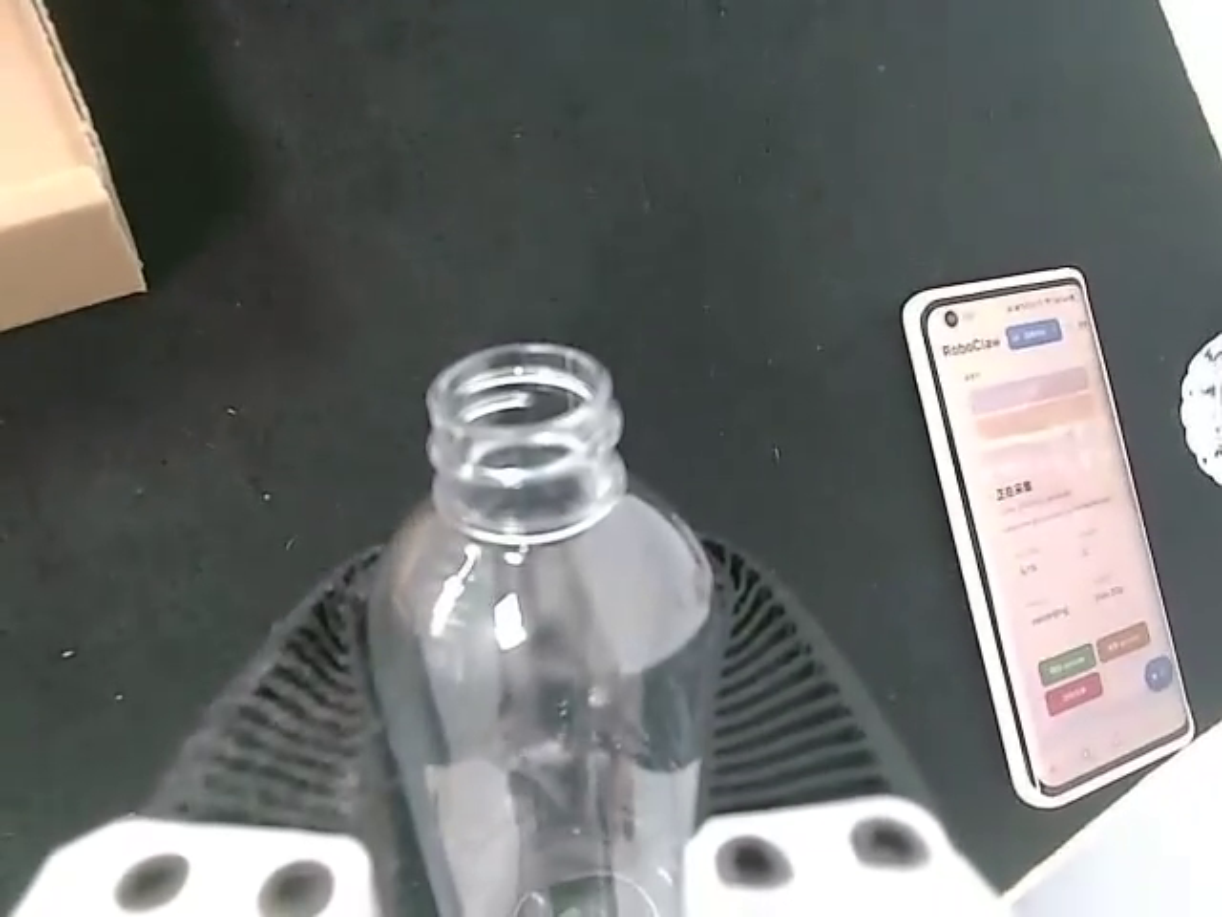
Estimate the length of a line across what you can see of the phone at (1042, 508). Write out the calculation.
True size ≈ 15.8 cm
Edges: (987, 281), (1110, 782)
Size in pixels = √((1110 − 987)² + (782 − 281)²) = 516 px
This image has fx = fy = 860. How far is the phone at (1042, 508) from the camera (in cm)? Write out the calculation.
Distance from the camera = focal length × true size / size in pixels = 860 × 15.8 / 516 = 26.3 cm
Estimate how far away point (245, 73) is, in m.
0.211
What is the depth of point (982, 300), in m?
0.270
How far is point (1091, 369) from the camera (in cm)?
28.0
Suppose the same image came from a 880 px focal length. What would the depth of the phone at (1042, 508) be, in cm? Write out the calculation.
Distance from the camera = focal length × true size / size in pixels = 880 × 15.8 / 516 = 26.9 cm
